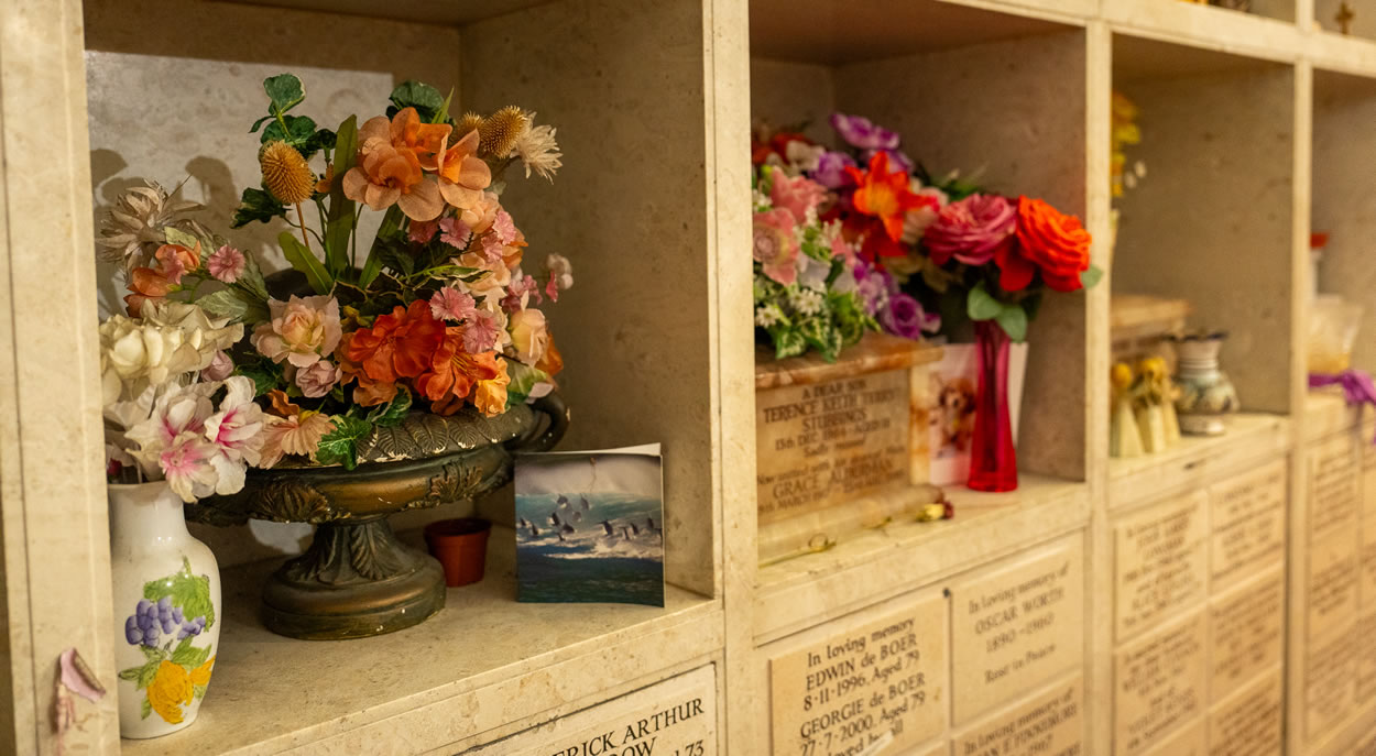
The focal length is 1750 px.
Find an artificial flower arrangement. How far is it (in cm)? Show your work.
Location: (342, 309)
Edge pixels: (108, 413), (557, 165)
Apparent size = sqrt((557 - 108)^2 + (413 - 165)^2) = 513 px
Physical size: about 40.2 cm
Distance = focal length * physical size / apparent size = 1750 * 40.2 / 513 = 137.1 cm
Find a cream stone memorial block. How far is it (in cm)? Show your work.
Location: (1017, 628)
Edge pixels: (956, 721), (1080, 541)
Apparent size = sqrt((1080 - 956)^2 + (721 - 541)^2) = 219 px
Physical size: about 22.9 cm
Distance = focal length * physical size / apparent size = 1750 * 22.9 / 219 = 183.0 cm
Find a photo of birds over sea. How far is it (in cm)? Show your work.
Location: (590, 527)
Edge pixels: (589, 452), (592, 602)
Apparent size = sqrt((592 - 589)^2 + (602 - 452)^2) = 150 px
Physical size: about 12.8 cm
Distance = focal length * physical size / apparent size = 1750 * 12.8 / 150 = 149.3 cm
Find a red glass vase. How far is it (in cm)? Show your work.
Location: (992, 414)
Edge pixels: (991, 320), (994, 490)
Apparent size = sqrt((994 - 991)^2 + (490 - 320)^2) = 170 px
Physical size: about 18.5 cm
Distance = focal length * physical size / apparent size = 1750 * 18.5 / 170 = 190.4 cm
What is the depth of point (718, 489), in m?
1.503
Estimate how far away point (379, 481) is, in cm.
139.4
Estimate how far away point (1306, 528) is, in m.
2.356
